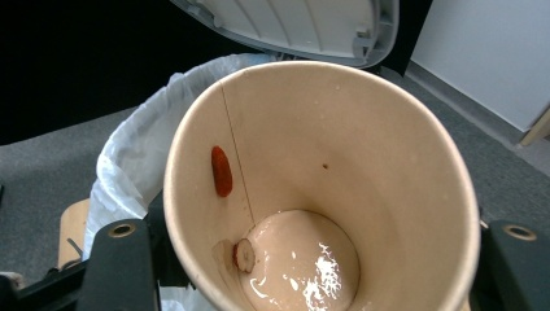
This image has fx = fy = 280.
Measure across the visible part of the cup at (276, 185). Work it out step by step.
True span ≈ 7.5 cm
Edges: (164, 185), (471, 185)
Span in pixels = 471 - 164 = 307 px
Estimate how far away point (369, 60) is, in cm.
22.5
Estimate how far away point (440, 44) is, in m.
1.485
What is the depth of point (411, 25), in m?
1.303
